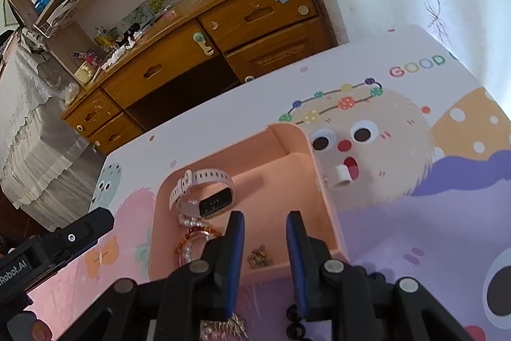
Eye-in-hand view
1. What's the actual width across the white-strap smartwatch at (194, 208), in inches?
About 2.7 inches
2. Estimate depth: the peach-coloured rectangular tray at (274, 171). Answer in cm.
About 26.6 centimetres
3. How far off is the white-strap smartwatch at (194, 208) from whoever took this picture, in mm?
About 272 millimetres
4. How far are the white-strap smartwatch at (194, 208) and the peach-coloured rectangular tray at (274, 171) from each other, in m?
About 0.100 metres
